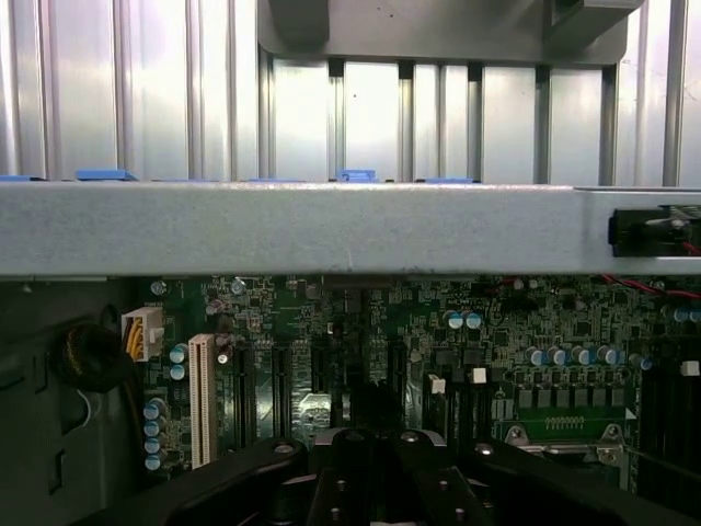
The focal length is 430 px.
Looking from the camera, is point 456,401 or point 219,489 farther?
point 456,401

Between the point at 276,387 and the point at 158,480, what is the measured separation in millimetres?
82

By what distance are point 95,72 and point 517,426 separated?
0.302 metres

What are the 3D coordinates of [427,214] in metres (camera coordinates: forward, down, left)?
(0.079, -0.010, -0.014)

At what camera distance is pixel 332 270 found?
0.079m

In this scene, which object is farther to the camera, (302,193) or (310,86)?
(310,86)

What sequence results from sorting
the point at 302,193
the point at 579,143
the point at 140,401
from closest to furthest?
the point at 302,193 < the point at 140,401 < the point at 579,143

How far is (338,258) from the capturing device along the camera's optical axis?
7.8 cm

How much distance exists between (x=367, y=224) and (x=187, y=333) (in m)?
0.179

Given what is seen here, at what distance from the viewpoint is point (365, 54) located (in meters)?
0.237

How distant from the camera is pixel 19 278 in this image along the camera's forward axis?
3.06 inches

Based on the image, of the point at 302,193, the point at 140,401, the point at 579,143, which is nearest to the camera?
the point at 302,193

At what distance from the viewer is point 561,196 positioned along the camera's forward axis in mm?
80

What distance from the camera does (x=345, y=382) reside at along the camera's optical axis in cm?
23.1

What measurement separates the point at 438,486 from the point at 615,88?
0.261 meters

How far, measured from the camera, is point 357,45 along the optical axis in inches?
9.30

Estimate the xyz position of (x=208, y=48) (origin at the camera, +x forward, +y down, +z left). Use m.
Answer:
(0.237, -0.121, 0.078)

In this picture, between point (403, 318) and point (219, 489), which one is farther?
point (403, 318)

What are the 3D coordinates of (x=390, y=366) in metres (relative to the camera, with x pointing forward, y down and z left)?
(0.231, 0.053, -0.022)

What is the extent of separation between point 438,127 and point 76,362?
0.212m

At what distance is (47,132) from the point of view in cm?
23.3

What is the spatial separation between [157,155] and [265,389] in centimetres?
14.2

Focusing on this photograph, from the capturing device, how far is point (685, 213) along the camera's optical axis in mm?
82
